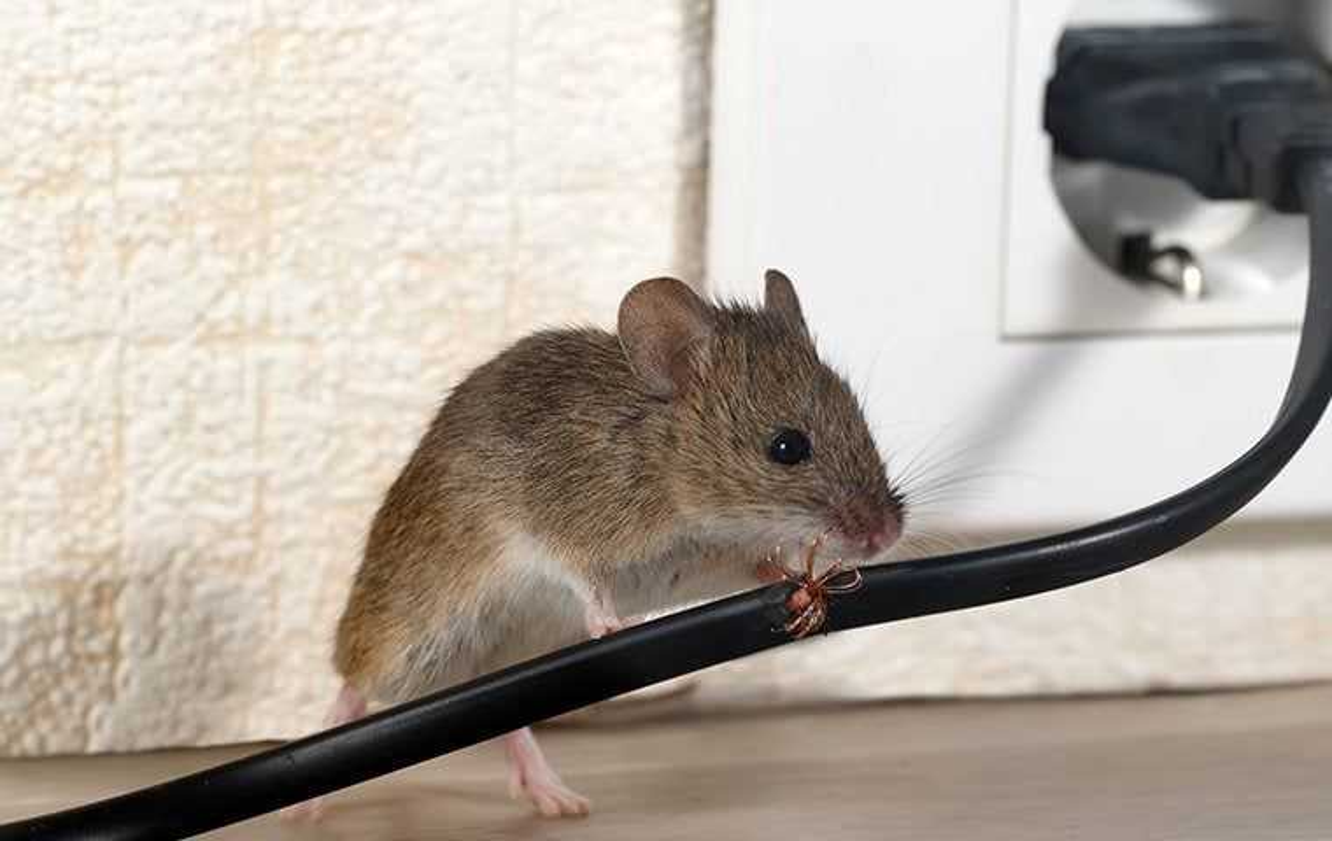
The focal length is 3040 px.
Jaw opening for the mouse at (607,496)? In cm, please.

3.0 centimeters

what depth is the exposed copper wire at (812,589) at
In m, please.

0.261 meters

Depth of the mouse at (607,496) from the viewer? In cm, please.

29.2 centimeters

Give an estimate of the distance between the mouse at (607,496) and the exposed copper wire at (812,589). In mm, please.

37 millimeters

